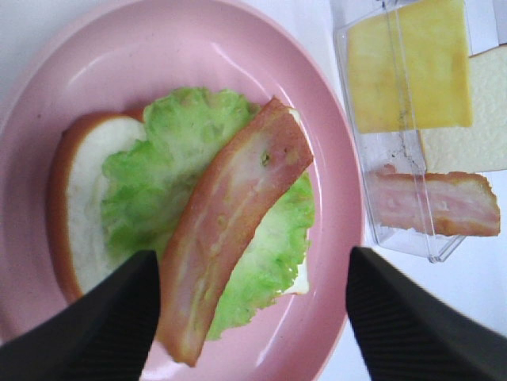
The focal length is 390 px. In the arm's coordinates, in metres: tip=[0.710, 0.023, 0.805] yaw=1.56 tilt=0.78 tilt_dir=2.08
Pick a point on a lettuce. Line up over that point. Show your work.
Lettuce: pixel (152, 178)
Spot straight below the gripper: (170, 250)
Offset right in the picture ~ -0.004 m
Offset up in the picture ~ 0.029 m
Picture right, in the arm's axes = (cos(yaw), sin(yaw)) = (cos(1.56), sin(1.56)) = (0.011, 1.000)
Picture up, in the arm's axes = (-sin(yaw), cos(yaw)) = (-1.000, 0.011)
Move = offset right * picture right + offset up * picture up = -0.004 * (0.011, 1.000) + 0.029 * (-1.000, 0.011) = (-0.029, -0.004) m
Target = tip + move = (0.710, 0.023) + (-0.029, -0.004) = (0.681, 0.019) m
Distance to move = sqrt((-0.029)**2 + (-0.004)**2) = 0.029 m
Lined up before moving (within 0.02 m)? 0.029 >= 0.02, so no
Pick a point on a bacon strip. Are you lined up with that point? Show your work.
Bacon strip: pixel (254, 170)
Spot straight below the gripper: (170, 250)
Offset right in the picture ~ 0.045 m
Offset up in the picture ~ 0.033 m
Picture right, in the arm's axes = (cos(yaw), sin(yaw)) = (cos(1.56), sin(1.56)) = (0.011, 1.000)
Picture up, in the arm's axes = (-sin(yaw), cos(yaw)) = (-1.000, 0.011)
Move = offset right * picture right + offset up * picture up = 0.045 * (0.011, 1.000) + 0.033 * (-1.000, 0.011) = (-0.033, 0.045) m
Target = tip + move = (0.710, 0.023) + (-0.033, 0.045) = (0.677, 0.068) m
Distance to move = sqrt((-0.033)**2 + 0.045**2) = 0.056 m
Lined up (within 0.02 m)? 0.056 >= 0.02, so no
